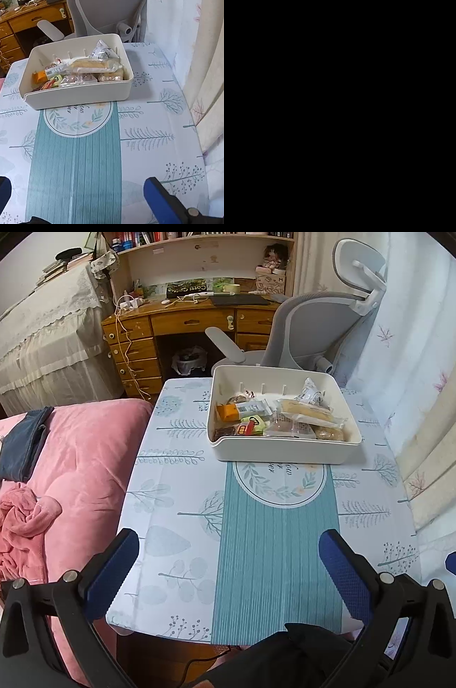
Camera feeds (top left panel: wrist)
Prompt: distance from camera to the long pale bread roll near (90,64)? Measure in meters. Digits only.
Response: 0.405

Prompt: Say whether pixel (20,193) is located less than 0.6 m from the camera that shot this.
Response: Yes.

Prompt: Looking at this photo, what's the depth of pixel (60,210)? Measure in meters. Digits only.
Response: 0.292

Prompt: What's the depth of pixel (39,144) in this frame? Measure in meters. Digits only.
Response: 0.384

Prompt: Compute the depth of pixel (177,93) in camera coordinates. Measure in meters. Digits only.
Response: 0.473

Prompt: If you stretched a string from the long pale bread roll near (90,64) straight to pixel (24,106), how long would it be? Measure in meters. Digits only.
Response: 0.257

Prompt: depth from camera for pixel (24,106)
Measure in meters. Digits only.
Response: 0.457

Prompt: Please compute the straight-line distance between pixel (167,89) and pixel (197,88). Measure in meters. Digits only.
Response: 0.125

